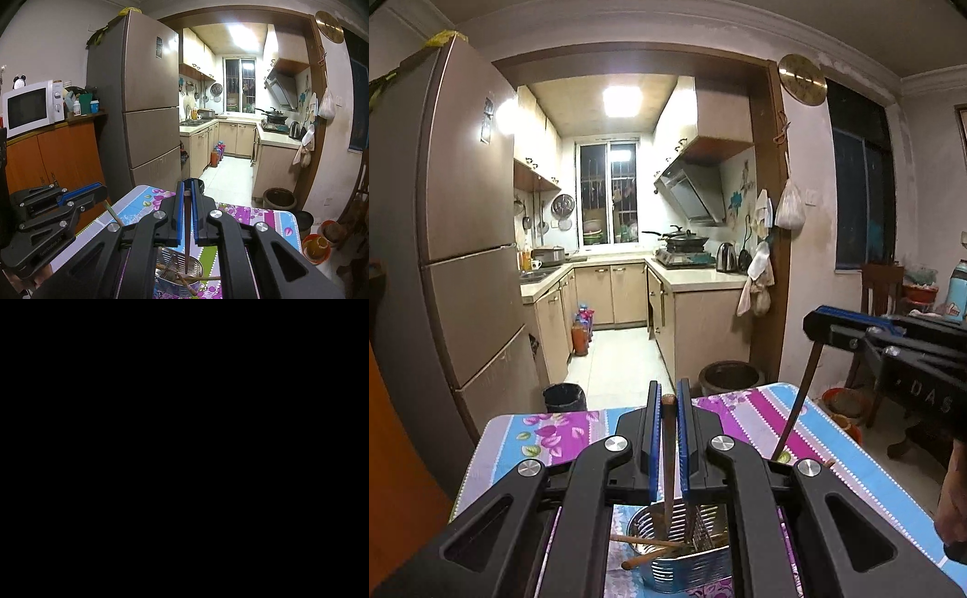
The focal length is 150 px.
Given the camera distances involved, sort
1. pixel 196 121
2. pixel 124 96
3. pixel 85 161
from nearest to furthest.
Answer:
1. pixel 124 96
2. pixel 85 161
3. pixel 196 121

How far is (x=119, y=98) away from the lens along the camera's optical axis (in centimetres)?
76.8

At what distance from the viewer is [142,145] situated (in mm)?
916

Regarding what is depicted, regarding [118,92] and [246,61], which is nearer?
[118,92]

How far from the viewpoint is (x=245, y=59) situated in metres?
2.724

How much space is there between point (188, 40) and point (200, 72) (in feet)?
2.169

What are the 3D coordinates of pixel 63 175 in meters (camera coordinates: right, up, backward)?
(-0.722, -0.151, -0.647)

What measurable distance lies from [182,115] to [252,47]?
1987mm

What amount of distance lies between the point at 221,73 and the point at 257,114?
126.3 cm

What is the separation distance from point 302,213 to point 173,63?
182.8 cm

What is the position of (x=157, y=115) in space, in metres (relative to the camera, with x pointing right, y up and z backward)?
(-0.185, 0.242, -1.003)

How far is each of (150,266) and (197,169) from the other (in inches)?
79.94

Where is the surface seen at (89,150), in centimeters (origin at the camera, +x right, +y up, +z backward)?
(-61.8, -0.5, -82.1)

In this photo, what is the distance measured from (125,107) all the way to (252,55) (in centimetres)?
319.2

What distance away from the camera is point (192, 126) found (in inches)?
84.05

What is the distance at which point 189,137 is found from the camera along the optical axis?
67.50 inches

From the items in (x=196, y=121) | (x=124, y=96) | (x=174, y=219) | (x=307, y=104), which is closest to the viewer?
(x=174, y=219)

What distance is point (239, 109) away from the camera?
3.204 m

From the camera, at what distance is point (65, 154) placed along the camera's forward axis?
2.156 feet

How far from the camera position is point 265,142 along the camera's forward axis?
52.77 inches

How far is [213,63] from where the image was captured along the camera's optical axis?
2744 mm

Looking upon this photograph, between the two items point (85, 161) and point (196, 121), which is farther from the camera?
point (196, 121)

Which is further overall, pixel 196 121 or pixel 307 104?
pixel 196 121
